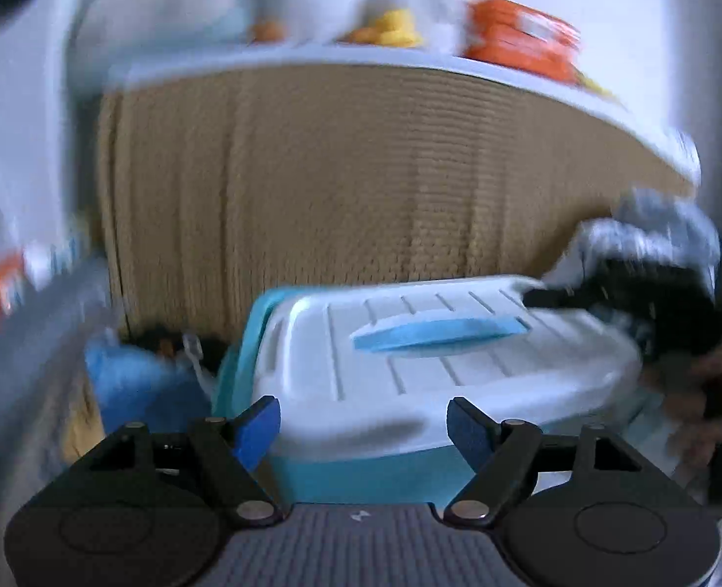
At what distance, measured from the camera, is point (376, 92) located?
415 millimetres

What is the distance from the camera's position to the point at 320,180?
44.3cm

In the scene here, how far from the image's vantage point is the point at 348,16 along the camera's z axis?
0.431 metres

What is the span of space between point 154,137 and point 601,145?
67.2 centimetres

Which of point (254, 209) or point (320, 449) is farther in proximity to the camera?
point (254, 209)

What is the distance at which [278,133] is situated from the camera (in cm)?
41.3

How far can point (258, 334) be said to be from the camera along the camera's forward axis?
10.82 inches

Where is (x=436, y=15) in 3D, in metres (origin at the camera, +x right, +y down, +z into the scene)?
(0.109, -0.413, 0.422)

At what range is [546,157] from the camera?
0.481 metres

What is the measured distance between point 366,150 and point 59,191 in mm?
481

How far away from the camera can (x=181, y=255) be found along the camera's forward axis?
43.9 cm

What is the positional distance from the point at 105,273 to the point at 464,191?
1.646 feet

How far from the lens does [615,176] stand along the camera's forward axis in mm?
514

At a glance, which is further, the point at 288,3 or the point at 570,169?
the point at 570,169

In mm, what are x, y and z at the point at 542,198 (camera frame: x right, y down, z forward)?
(276, -149, 502)

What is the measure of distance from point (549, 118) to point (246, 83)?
0.428 meters

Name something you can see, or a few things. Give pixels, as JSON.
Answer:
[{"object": "pale blue handle", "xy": [437, 335]}, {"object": "turquoise storage box", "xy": [359, 476]}]

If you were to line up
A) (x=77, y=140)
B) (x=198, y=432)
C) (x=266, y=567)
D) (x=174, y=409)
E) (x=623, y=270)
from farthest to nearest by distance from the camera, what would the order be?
(x=77, y=140)
(x=174, y=409)
(x=623, y=270)
(x=198, y=432)
(x=266, y=567)
